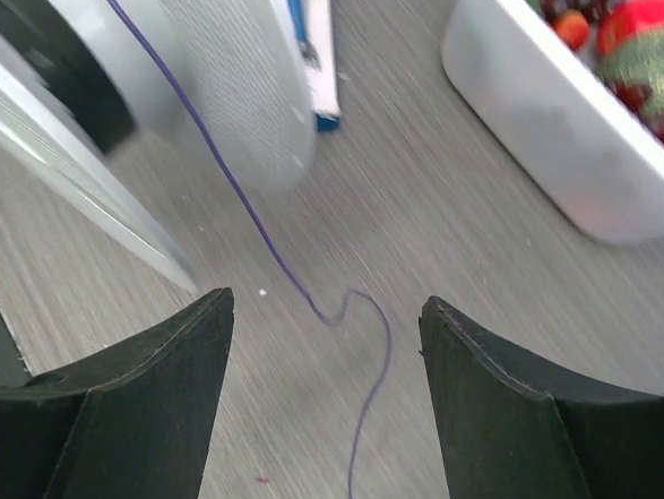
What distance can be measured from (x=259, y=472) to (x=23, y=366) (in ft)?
0.68

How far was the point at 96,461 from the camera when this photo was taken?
65 mm

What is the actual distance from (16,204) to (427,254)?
37.0 centimetres

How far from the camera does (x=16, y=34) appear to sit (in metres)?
0.13

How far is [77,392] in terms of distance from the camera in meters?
0.07

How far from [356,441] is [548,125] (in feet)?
1.02

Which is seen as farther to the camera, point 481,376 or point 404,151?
point 404,151

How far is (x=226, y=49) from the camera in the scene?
14.1 cm

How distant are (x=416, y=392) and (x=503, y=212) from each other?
0.640 ft

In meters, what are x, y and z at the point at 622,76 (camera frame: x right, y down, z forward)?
(0.255, -0.152, 0.383)

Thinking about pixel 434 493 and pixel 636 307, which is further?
pixel 636 307

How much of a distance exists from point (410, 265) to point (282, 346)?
137 mm

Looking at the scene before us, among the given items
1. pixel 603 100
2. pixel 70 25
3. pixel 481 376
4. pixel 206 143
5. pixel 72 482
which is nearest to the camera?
pixel 72 482

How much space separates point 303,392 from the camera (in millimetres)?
369

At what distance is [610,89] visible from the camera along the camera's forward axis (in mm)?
354

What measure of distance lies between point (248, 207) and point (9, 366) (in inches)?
9.03

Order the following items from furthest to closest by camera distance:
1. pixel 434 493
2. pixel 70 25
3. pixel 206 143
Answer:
pixel 434 493
pixel 206 143
pixel 70 25

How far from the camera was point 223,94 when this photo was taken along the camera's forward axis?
16.1 centimetres

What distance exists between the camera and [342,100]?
451 millimetres

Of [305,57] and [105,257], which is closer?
[105,257]

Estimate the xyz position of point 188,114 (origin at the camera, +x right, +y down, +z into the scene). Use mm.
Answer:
(-59, -56, 182)

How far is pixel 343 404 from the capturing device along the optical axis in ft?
1.21

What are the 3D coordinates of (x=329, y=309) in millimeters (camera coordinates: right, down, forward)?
(-2, 53, 391)
